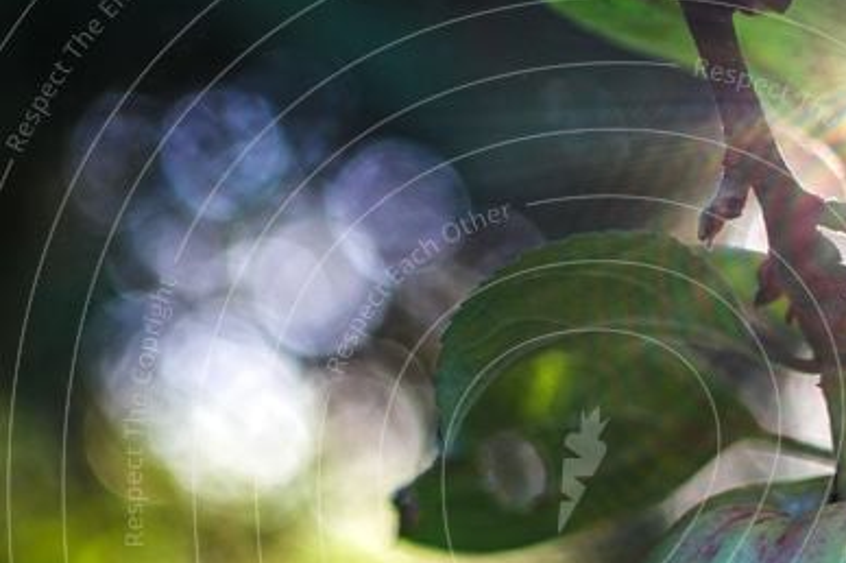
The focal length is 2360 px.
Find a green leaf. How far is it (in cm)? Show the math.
Location: (585, 391)
Endpoints: (402, 531), (751, 256)
Size in pixels = sqrt((751 - 402)**2 + (531 - 256)**2) = 444 px
True size ~ 6.9 cm
Distance = focal length * true size / size in pixels = 2360 * 6.9 / 444 = 36.7 cm
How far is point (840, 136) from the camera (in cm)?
36.9
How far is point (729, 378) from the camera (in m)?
0.366
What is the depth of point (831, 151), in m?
0.370
